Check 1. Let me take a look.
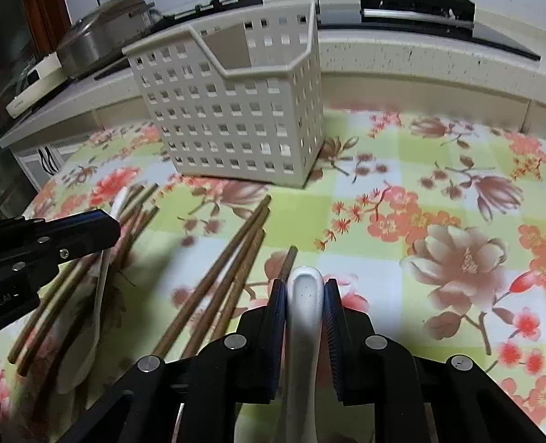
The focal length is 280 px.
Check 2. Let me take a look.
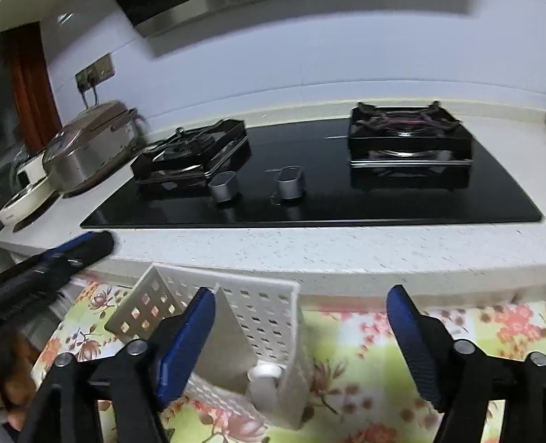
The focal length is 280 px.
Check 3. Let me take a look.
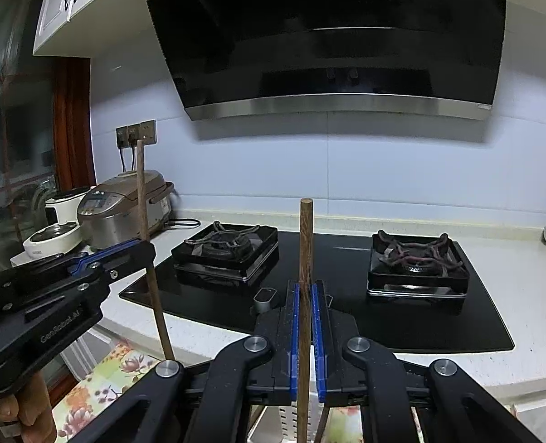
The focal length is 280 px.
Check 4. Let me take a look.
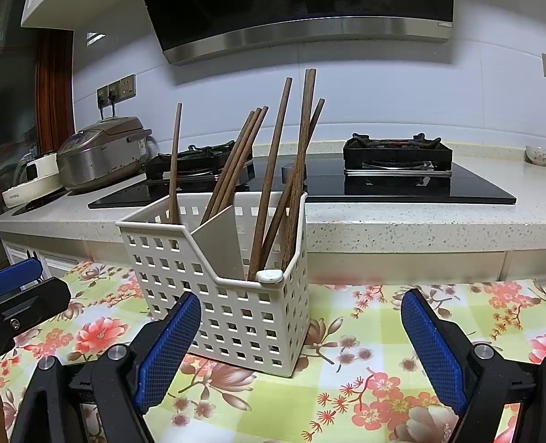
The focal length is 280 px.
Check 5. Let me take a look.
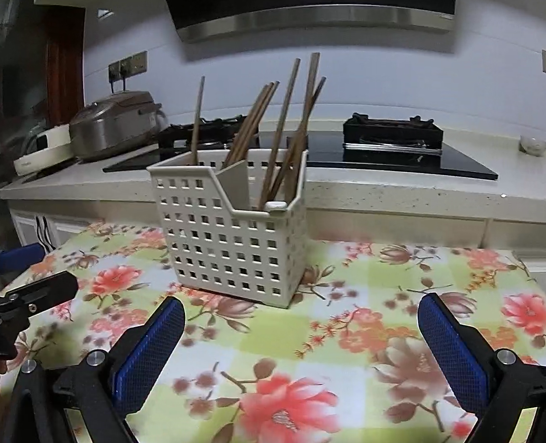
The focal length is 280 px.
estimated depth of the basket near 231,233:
26 cm.
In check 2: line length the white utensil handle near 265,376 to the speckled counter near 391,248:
19 cm.
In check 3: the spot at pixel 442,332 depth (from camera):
38 cm.
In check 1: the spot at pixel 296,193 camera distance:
24 cm.
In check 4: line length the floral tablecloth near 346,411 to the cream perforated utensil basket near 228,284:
14 cm.
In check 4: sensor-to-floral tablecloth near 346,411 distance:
18 cm.
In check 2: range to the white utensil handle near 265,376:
27 cm.
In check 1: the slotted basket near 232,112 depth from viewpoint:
20 cm.
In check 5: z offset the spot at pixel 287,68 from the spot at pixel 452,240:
49 cm.
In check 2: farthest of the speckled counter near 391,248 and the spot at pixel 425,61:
The spot at pixel 425,61.
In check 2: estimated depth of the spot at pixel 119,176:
73 cm.
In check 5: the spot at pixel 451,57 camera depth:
66 cm.
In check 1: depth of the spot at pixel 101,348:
17 cm.
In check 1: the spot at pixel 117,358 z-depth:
16 cm.
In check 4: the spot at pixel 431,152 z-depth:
44 cm.
